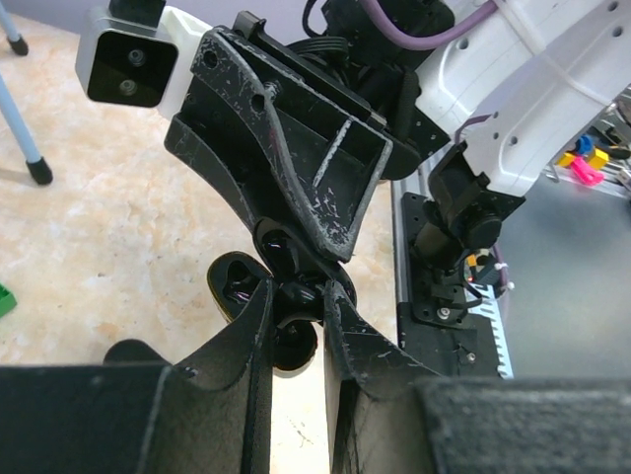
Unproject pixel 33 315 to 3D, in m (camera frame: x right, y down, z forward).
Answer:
(-0.241, 0.067, 0.353)

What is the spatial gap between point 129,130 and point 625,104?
3.807 feet

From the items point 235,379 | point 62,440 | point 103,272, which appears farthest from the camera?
point 103,272

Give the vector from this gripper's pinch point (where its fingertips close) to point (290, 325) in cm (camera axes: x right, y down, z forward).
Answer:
(-0.4, 1.2, 0.2)

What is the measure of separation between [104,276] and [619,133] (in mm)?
1028

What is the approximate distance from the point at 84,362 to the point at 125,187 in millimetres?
201

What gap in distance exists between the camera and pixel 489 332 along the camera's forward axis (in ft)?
1.602

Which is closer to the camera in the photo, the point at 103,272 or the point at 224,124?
the point at 224,124

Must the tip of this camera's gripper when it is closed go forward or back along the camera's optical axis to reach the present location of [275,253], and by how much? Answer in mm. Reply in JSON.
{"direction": "forward", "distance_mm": 20}

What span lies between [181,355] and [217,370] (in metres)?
0.325

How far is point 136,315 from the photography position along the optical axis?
380 millimetres

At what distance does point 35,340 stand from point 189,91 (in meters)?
0.264

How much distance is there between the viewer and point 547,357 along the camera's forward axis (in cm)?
49.5

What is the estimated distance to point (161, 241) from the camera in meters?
0.437

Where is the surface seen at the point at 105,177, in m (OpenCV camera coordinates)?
(-0.235, -0.066, 0.465)

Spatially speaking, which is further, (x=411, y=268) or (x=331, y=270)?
(x=411, y=268)

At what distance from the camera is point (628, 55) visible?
1.030 ft

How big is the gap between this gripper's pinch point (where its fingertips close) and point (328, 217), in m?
0.032

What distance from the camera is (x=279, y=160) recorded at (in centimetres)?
17.3

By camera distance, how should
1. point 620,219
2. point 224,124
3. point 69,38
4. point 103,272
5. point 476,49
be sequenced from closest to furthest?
point 224,124, point 476,49, point 103,272, point 69,38, point 620,219

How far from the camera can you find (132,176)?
0.476 meters

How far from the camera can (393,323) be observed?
0.464 meters

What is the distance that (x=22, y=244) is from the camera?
38.8 cm

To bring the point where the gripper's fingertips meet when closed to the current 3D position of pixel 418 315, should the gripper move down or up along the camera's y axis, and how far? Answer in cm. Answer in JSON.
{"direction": "down", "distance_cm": 6.6}

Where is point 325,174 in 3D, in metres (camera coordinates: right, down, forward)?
(0.004, -0.026, 0.180)

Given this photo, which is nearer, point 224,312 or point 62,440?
point 62,440

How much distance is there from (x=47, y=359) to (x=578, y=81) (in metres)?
0.476
